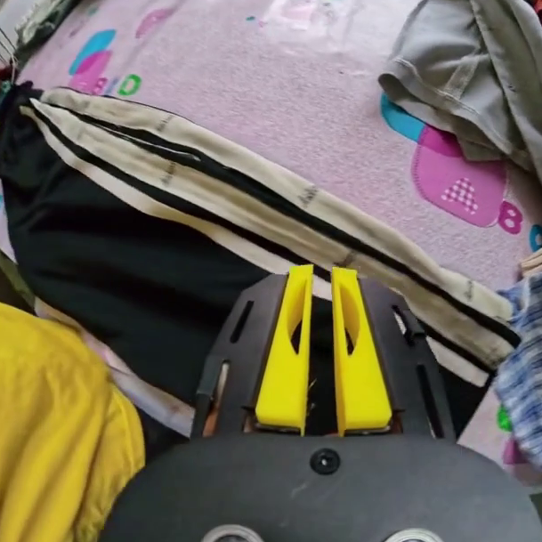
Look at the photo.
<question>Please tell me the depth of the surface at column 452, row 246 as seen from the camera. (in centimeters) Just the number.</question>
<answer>24.5</answer>
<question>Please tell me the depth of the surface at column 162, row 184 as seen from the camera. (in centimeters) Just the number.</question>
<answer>29.0</answer>
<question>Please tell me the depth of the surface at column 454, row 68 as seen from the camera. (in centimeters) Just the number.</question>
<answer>19.1</answer>
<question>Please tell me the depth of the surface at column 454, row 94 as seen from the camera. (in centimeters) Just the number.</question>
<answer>20.6</answer>
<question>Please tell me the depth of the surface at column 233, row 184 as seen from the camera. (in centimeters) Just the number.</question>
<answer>27.0</answer>
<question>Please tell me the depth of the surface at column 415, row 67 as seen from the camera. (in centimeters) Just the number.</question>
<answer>20.4</answer>
